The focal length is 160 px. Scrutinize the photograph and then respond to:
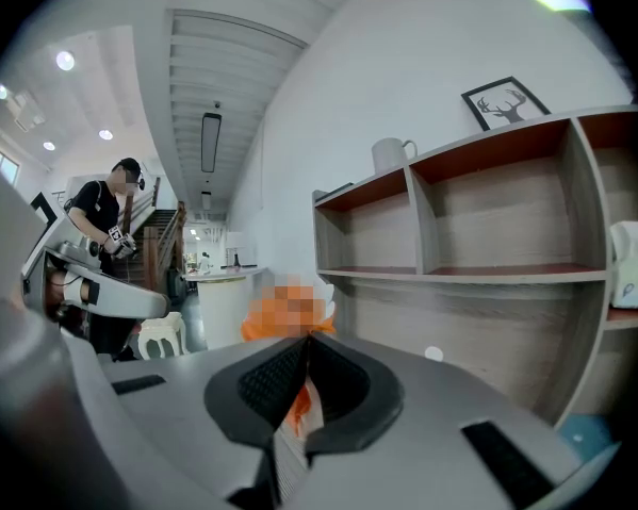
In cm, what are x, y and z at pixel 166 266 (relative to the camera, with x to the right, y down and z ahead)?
(-298.3, 23.1, 243.6)

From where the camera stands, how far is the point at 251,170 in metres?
1.873

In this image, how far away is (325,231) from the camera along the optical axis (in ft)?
1.719

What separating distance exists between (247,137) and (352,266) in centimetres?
259.5

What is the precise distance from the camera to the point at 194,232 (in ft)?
12.425

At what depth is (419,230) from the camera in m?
0.255

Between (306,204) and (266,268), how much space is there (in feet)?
2.487

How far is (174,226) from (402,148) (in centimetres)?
427.8

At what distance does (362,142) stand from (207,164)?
2.523 meters

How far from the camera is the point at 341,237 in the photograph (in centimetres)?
56.6

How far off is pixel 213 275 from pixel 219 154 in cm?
265.3

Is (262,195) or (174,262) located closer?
(262,195)

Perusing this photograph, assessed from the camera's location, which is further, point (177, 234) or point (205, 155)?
point (177, 234)

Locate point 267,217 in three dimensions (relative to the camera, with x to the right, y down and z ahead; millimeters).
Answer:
(-425, -312, 1287)

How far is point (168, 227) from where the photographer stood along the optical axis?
255.9cm

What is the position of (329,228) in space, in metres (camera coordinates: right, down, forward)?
(0.036, -0.090, 0.537)

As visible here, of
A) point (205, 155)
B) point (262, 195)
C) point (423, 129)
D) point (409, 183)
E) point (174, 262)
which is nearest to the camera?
point (409, 183)

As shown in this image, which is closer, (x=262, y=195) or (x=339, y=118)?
(x=339, y=118)

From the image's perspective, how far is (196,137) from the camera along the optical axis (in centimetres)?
172.7

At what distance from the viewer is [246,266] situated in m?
1.462

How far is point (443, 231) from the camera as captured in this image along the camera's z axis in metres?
0.317

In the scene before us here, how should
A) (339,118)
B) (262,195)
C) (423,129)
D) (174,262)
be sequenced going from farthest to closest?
(174,262) → (262,195) → (339,118) → (423,129)

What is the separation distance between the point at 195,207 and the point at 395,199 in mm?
5287
